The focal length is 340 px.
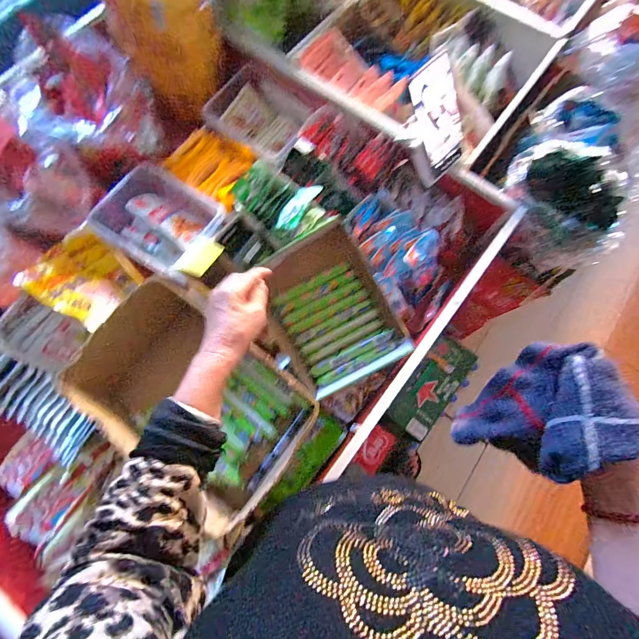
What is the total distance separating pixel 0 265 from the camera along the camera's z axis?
1.860 ft

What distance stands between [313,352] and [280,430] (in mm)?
140

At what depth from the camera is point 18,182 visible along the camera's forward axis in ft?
1.855

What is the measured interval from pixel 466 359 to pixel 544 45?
0.725 meters

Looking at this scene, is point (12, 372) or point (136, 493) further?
point (12, 372)

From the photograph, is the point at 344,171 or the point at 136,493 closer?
the point at 136,493

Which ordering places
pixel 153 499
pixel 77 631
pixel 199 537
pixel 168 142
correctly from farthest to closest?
pixel 168 142
pixel 199 537
pixel 153 499
pixel 77 631

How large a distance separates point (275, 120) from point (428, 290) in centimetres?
50.8

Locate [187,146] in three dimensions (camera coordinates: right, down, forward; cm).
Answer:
(-26.4, -34.6, 68.4)

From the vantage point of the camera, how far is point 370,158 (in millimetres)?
632

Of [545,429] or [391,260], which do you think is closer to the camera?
[545,429]

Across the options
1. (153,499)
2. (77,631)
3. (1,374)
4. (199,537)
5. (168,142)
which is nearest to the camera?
(77,631)

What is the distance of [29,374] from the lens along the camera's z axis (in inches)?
21.75

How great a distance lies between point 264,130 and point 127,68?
268 mm

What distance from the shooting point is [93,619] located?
0.669 feet

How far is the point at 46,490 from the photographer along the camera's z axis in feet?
1.776

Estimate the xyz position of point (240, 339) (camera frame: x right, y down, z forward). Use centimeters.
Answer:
(-8.5, 2.1, 36.7)

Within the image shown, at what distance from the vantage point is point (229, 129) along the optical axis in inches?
28.95

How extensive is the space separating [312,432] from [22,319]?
50.4 cm

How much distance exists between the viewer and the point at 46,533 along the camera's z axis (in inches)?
20.37

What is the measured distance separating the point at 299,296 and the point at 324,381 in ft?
0.500

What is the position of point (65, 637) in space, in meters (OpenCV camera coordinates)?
(-0.146, 0.182, 0.197)

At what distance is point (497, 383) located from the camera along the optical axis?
1.208 feet
